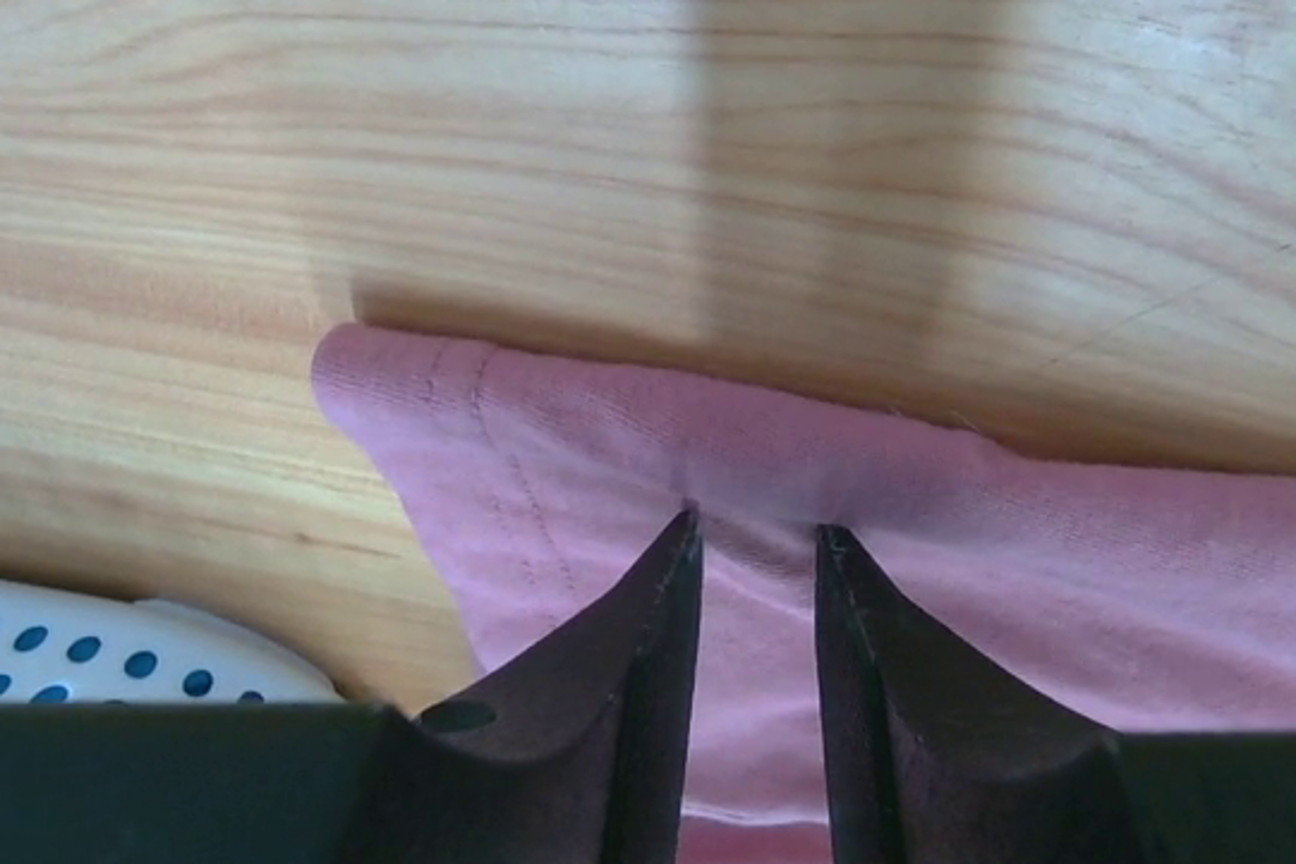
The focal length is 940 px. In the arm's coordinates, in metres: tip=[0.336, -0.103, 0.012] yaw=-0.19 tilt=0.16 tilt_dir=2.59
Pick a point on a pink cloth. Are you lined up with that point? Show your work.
Pink cloth: pixel (1170, 599)
Spot straight below the gripper: (756, 542)
Offset right in the picture ≈ 0.062 m
Offset up in the picture ≈ 0.005 m (as if seen from straight overhead; perspective puts the point's pixel below the landing spot)
Picture right, in the arm's axes = (cos(yaw), sin(yaw)) = (cos(-0.19), sin(-0.19)) = (0.982, -0.189)
Picture up, in the arm's axes = (-sin(yaw), cos(yaw)) = (0.189, 0.982)
Move = offset right · picture right + offset up · picture up = 0.062 · (0.982, -0.189) + 0.005 · (0.189, 0.982) = (0.062, -0.007) m
Target = tip + move = (0.336, -0.103) + (0.062, -0.007) = (0.398, -0.110) m
Distance to move = √(0.062² + (-0.007)²) = 0.062 m
Lined up (within 0.02 m)? 0.062 ≥ 0.02, so no
